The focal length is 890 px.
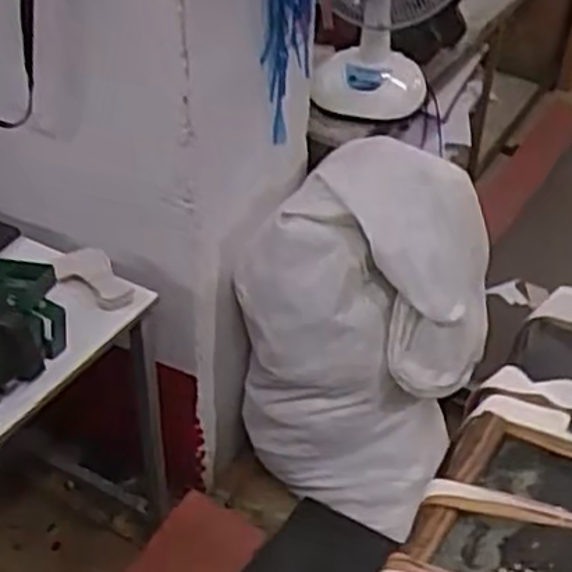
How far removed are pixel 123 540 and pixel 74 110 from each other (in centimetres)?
92.8

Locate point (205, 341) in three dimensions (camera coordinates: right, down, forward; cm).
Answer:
(-16.0, 11.1, 176.7)

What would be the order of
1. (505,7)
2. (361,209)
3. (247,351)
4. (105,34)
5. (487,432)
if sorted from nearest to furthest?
(487,432) → (105,34) → (361,209) → (247,351) → (505,7)

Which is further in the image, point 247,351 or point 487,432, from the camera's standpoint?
point 247,351

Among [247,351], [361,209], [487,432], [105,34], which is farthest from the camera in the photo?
[247,351]

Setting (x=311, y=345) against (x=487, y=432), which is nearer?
(x=487, y=432)

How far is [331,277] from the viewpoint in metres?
1.669

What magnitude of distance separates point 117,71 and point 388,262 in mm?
595

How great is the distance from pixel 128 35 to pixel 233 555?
1043 millimetres

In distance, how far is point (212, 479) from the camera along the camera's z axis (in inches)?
79.49

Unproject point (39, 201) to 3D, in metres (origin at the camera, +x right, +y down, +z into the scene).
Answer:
(-0.472, -0.162, 1.724)

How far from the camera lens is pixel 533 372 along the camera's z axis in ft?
3.115

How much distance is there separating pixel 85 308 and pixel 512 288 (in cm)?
138.8

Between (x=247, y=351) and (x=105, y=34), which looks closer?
(x=105, y=34)

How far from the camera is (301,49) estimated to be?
65.00 inches

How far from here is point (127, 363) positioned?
1847 millimetres

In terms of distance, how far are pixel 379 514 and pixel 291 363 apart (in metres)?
0.409

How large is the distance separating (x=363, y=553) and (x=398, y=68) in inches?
42.60

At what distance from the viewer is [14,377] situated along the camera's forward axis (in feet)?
4.228

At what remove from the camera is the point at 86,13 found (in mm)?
1428

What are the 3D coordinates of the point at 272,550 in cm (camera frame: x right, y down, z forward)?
(-2.9, 54.4, 181.1)

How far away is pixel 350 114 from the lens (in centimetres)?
196.9

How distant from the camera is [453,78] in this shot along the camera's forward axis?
236.9 centimetres
